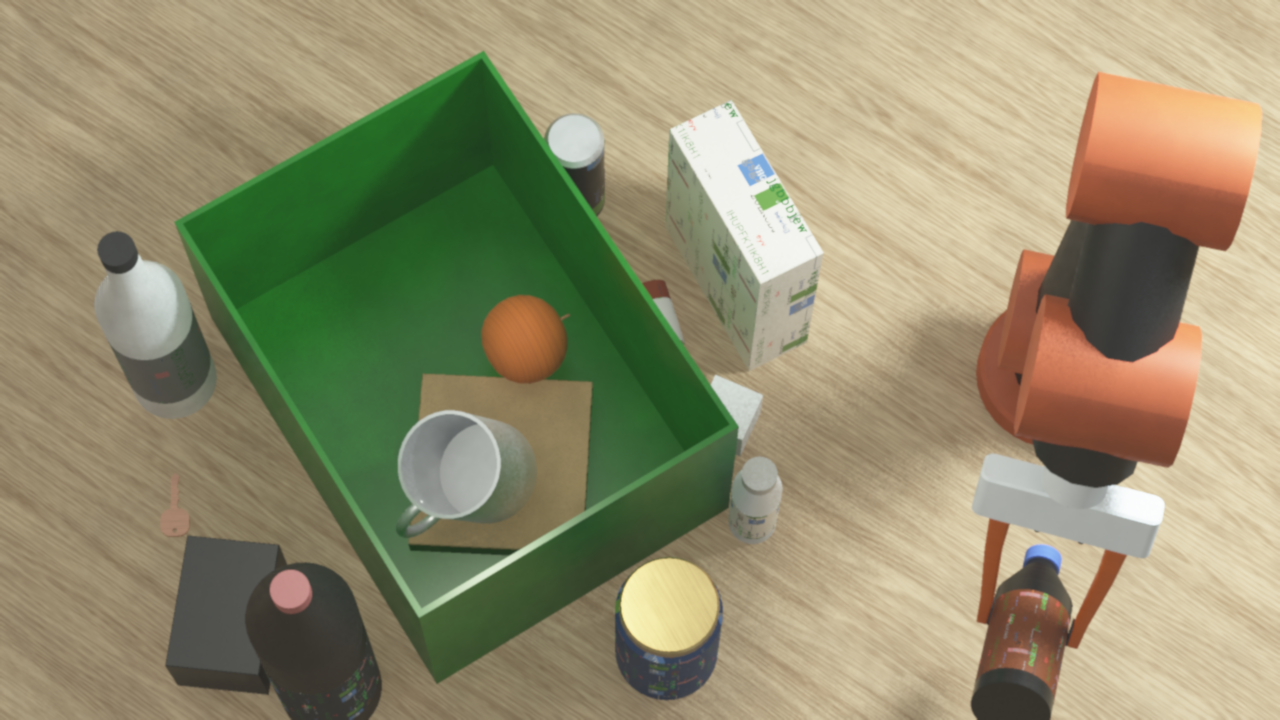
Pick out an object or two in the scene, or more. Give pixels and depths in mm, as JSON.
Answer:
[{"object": "key", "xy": [175, 514], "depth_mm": 2381}, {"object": "bottle", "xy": [1024, 642], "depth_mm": 2094}]

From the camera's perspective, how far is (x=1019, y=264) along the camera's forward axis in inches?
91.13

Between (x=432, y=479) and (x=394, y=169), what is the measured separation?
278 millimetres

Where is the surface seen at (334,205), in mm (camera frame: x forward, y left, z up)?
(2381, 269, 136)

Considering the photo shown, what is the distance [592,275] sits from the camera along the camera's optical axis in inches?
92.96

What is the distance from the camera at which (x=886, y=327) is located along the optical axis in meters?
2.451

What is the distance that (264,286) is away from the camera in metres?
2.442

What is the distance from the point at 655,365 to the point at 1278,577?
580 millimetres

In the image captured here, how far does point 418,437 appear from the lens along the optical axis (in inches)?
90.08

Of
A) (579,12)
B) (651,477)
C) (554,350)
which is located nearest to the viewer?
(651,477)

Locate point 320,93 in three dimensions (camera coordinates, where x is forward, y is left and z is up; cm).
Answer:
(252.9, 29.9, 25.0)

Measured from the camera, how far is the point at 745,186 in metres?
2.269

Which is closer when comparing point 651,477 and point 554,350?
point 651,477

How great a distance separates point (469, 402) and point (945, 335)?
0.435 metres

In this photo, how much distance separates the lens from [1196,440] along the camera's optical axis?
2415 millimetres

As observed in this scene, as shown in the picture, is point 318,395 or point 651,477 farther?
point 318,395

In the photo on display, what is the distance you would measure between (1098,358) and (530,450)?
61.1cm

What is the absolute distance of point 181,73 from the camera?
99.83 inches
